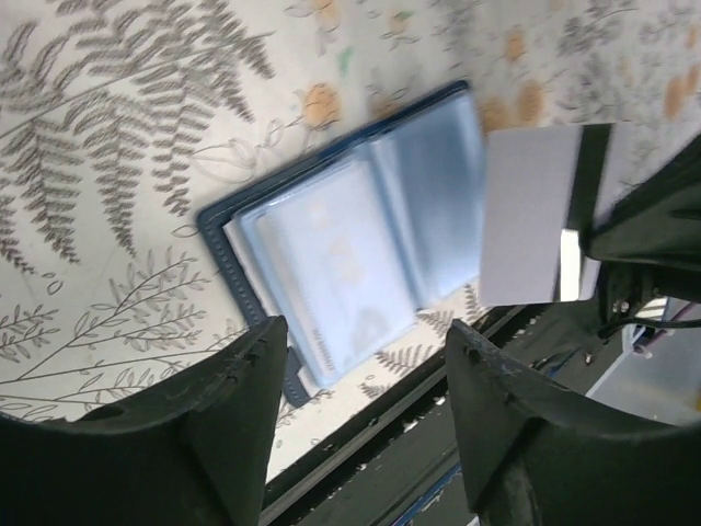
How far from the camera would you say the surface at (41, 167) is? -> 5.9 in
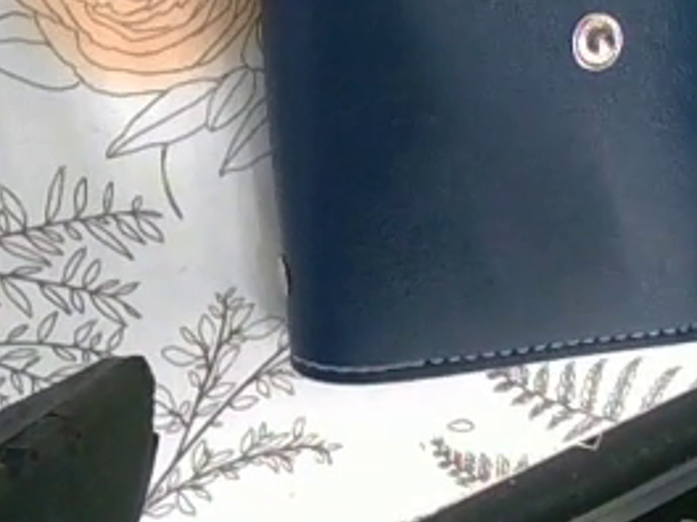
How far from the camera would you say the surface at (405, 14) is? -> 6.5 in
